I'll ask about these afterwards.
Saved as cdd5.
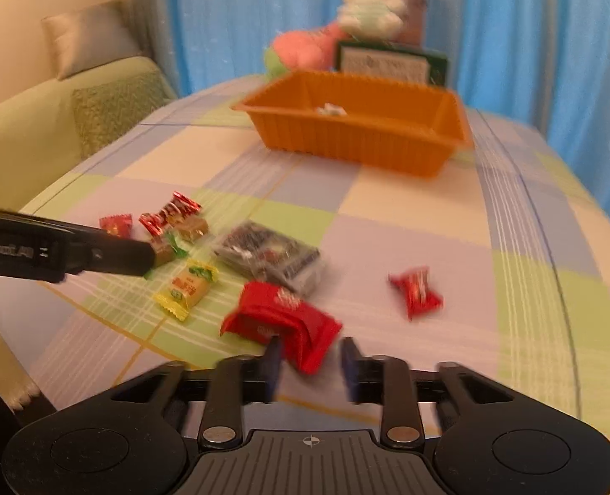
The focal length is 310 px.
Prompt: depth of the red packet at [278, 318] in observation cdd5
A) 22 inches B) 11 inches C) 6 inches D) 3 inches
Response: C

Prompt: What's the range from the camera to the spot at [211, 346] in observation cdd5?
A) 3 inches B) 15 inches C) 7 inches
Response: C

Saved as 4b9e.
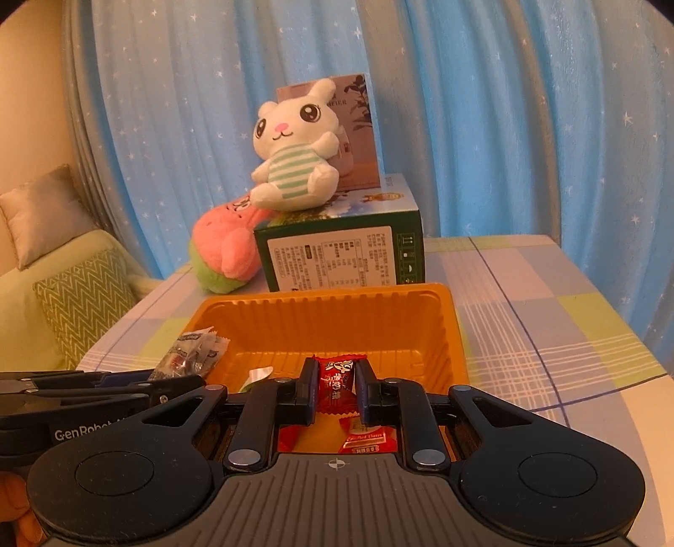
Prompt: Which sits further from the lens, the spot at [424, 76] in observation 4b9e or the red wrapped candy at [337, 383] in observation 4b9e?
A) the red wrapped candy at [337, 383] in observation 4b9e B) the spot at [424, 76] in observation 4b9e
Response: B

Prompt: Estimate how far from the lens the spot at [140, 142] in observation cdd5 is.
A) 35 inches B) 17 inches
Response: B

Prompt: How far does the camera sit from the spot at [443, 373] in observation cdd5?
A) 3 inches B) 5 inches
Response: A

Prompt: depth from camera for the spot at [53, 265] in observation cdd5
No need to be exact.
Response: 4 inches

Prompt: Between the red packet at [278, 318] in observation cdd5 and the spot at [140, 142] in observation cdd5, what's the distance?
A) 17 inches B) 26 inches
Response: A

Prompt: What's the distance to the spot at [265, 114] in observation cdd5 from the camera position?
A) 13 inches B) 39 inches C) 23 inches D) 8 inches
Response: A

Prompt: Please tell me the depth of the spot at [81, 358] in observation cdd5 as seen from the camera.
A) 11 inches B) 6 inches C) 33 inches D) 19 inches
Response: B

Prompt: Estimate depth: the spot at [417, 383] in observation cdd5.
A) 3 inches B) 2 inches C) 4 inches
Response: A

